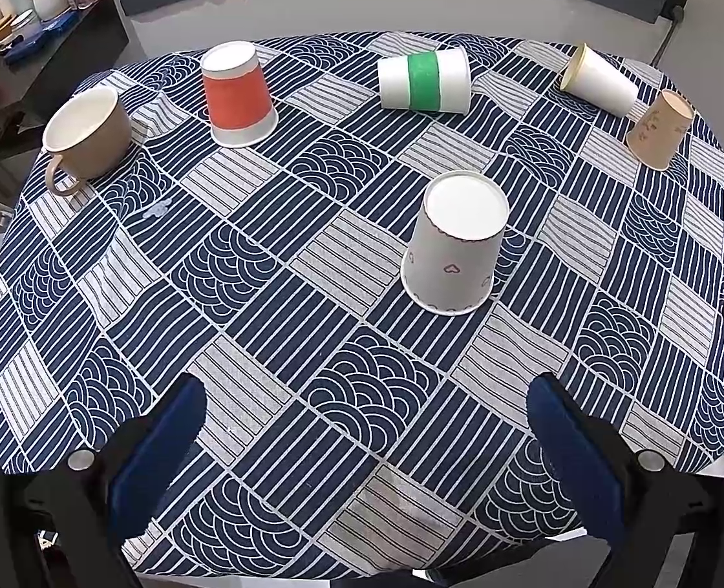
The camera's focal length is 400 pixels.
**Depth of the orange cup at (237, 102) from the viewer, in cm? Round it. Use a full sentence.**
The estimated depth of the orange cup at (237, 102) from the camera is 33 cm.

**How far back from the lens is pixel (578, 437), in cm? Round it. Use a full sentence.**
Pixel (578, 437) is at a depth of 8 cm.

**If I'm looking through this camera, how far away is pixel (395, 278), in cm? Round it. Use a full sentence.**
From the viewpoint of this photo, pixel (395, 278) is 31 cm away.

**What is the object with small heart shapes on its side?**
An upside-down paper cup

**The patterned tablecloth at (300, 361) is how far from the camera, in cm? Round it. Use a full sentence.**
The distance between the lens and the patterned tablecloth at (300, 361) is 28 cm.

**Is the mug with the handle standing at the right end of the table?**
No, it's at the left end.

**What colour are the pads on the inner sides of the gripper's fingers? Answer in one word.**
Blue

